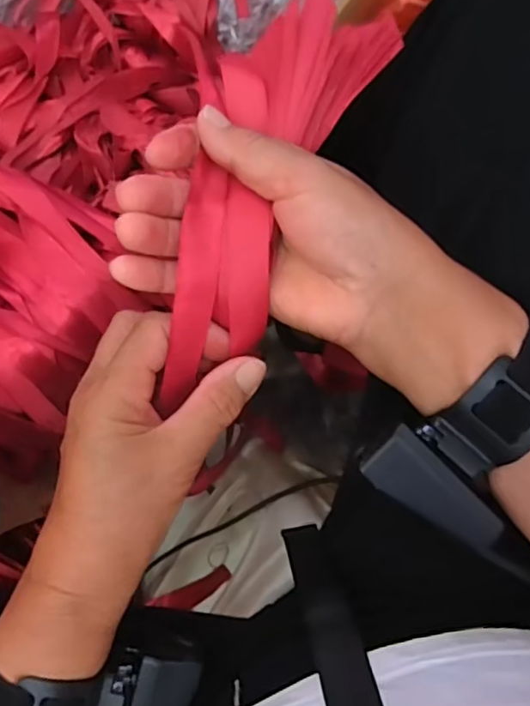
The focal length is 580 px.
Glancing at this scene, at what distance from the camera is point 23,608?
9.92 inches

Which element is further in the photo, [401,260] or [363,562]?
[363,562]

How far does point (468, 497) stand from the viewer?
0.867 ft

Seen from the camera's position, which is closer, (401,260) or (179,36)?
(401,260)

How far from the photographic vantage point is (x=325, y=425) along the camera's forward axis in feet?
2.03

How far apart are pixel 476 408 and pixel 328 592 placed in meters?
0.14

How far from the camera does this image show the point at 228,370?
0.28 m

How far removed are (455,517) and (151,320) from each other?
169 mm

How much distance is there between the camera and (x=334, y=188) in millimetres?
250

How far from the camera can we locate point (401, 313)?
260 mm

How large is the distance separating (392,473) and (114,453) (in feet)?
0.41

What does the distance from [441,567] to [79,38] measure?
512mm

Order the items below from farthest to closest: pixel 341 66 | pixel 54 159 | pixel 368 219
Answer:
pixel 54 159, pixel 341 66, pixel 368 219

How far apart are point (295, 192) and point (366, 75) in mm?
77

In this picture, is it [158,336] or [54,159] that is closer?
[158,336]

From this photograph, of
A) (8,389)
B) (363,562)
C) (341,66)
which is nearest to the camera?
(341,66)

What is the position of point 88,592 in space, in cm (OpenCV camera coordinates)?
(-7.5, 10.2, 24.5)

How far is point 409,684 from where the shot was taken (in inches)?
10.42

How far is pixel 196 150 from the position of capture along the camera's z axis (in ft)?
0.91

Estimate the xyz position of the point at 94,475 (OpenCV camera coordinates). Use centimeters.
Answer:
(-7.5, 5.4, 25.4)

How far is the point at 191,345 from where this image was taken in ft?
0.94

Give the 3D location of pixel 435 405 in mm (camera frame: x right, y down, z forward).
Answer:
(79, 24, 269)
